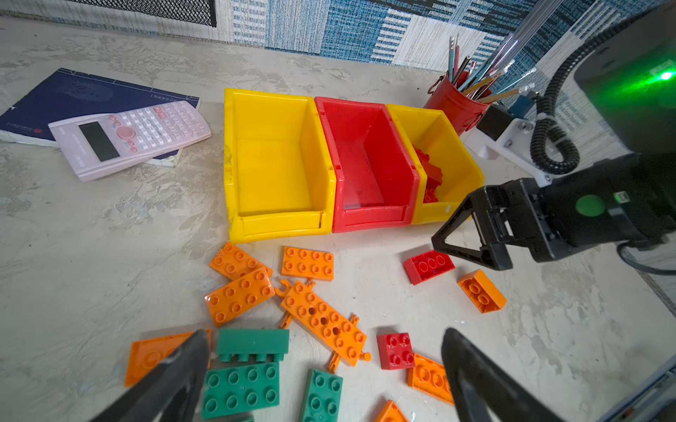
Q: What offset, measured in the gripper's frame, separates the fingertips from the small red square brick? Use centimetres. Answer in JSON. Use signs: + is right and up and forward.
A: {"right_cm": 7.9, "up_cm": -16.2, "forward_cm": 10.1}
